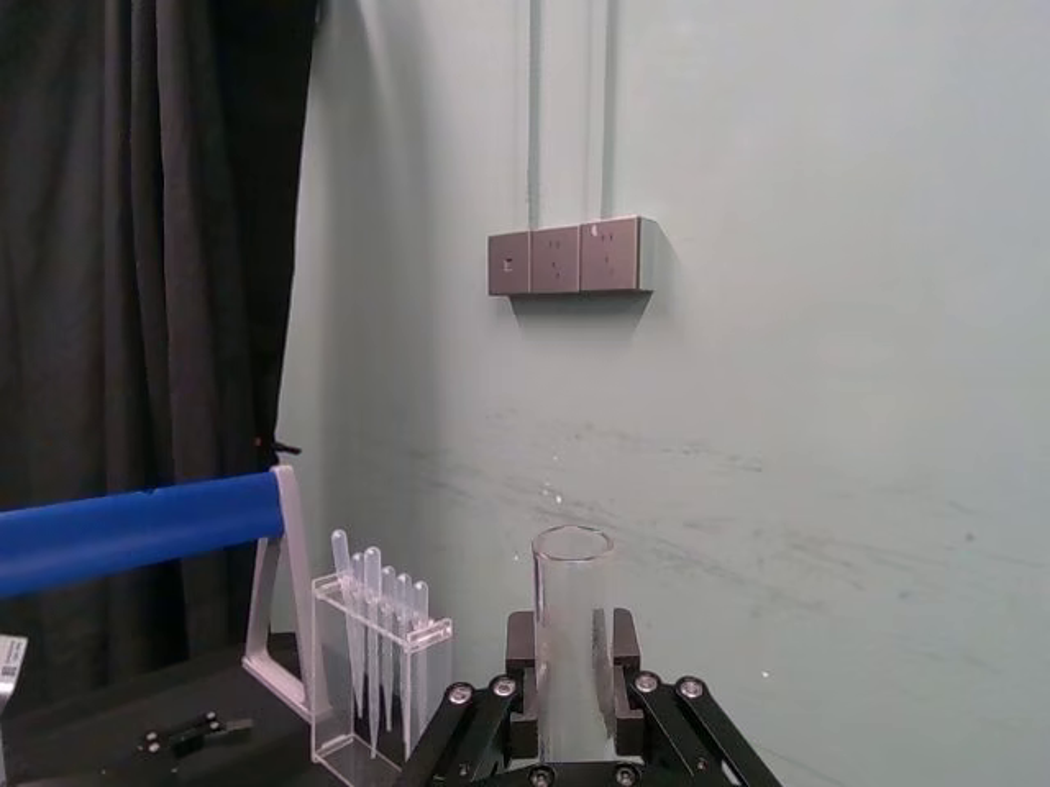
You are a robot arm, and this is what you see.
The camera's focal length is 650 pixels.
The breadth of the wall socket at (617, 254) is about 91 mm.
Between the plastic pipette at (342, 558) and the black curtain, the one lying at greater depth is the black curtain.
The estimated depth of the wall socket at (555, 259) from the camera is 848 mm.
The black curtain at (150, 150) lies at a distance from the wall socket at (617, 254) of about 724 mm.
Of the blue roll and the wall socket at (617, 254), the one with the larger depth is the wall socket.
